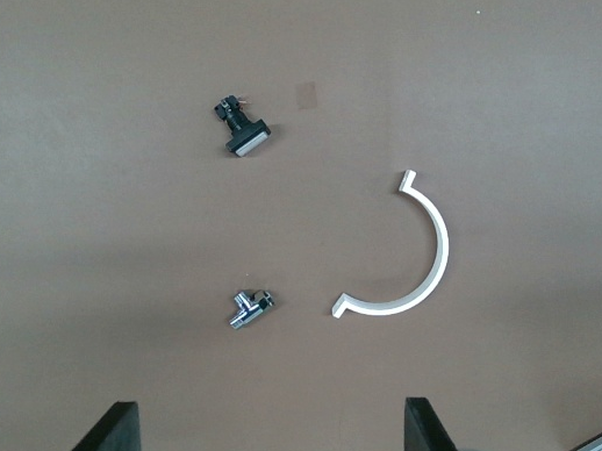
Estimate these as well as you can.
[request] camera to pixel (196,214) distance pls
Use centimeters. Answer in JSON.
[reply] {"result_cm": 54.3}
[request] Guess how far pixel (357,357) is from the lens. Use centimeters. Answer in JSON.
[reply] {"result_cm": 56.1}
[request] Checking: how far is pixel (162,250) from my camera right now, in centimeters? Answer in JSON.
[reply] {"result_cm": 54.9}
[request] Guess how far pixel (309,206) is from the lens. Use centimeters. Answer in JSON.
[reply] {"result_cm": 53.9}
[request] What is the depth value of pixel (554,316), in centimeters? Answer in JSON.
[reply] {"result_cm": 55.0}
[request] How far do you reckon pixel (196,214) is from pixel (350,276), in centimeters? Answer in JSON.
[reply] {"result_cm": 20.0}
